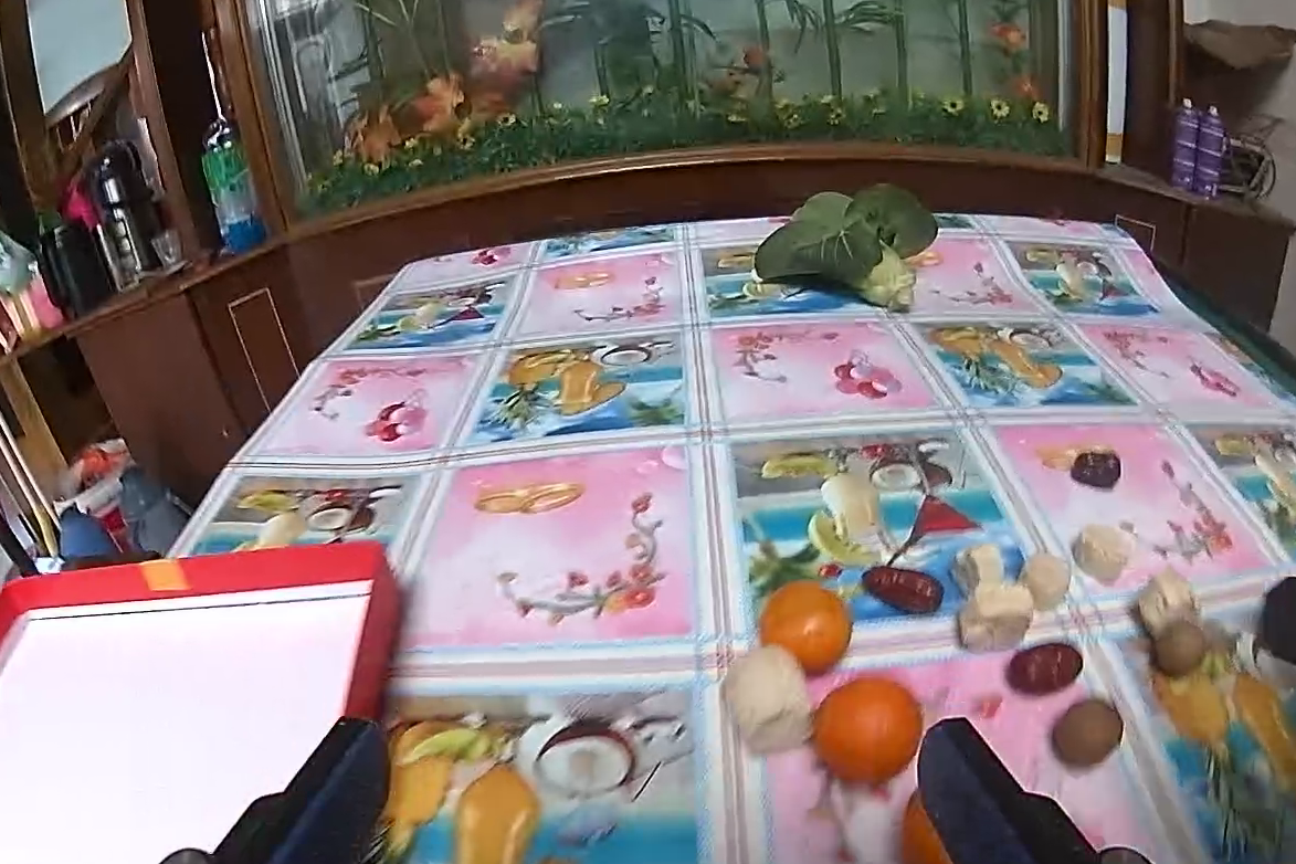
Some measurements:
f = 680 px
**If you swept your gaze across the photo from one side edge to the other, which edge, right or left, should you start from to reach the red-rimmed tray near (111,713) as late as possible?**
right

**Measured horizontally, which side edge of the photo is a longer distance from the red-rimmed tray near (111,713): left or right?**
right

